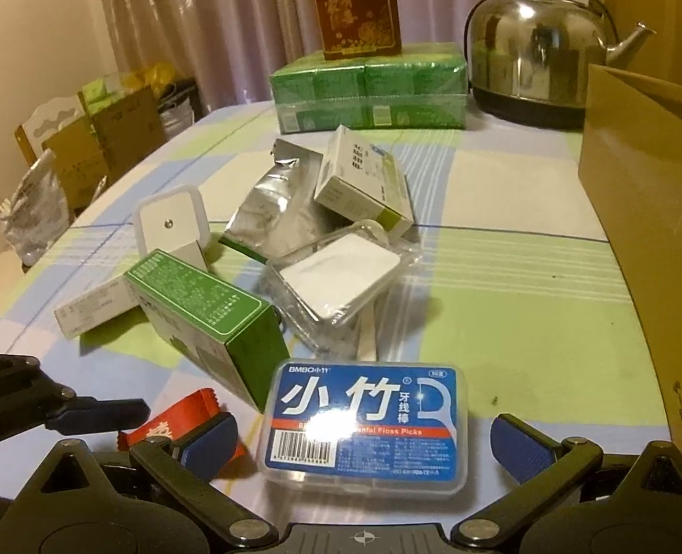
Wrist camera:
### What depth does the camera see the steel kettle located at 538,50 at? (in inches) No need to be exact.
17 inches

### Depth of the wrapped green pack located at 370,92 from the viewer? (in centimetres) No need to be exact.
47 centimetres

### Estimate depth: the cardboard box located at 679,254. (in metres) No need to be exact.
0.15 metres

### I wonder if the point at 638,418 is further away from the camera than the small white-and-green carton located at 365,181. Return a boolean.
false

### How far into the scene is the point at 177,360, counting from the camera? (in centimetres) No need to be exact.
23 centimetres

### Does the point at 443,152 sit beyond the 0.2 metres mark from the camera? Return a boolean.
true

